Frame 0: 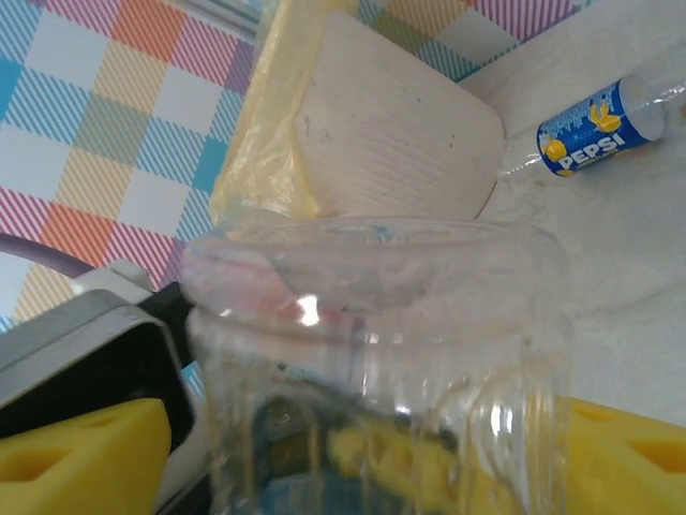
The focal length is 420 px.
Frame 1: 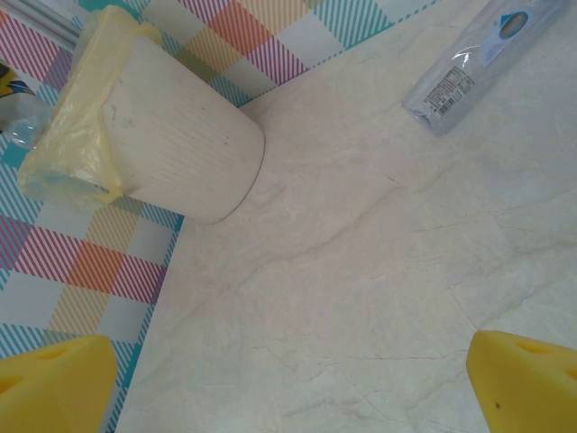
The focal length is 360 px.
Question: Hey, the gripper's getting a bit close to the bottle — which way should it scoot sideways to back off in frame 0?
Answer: Left.

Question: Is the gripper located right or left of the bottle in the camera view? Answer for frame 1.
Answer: Left.

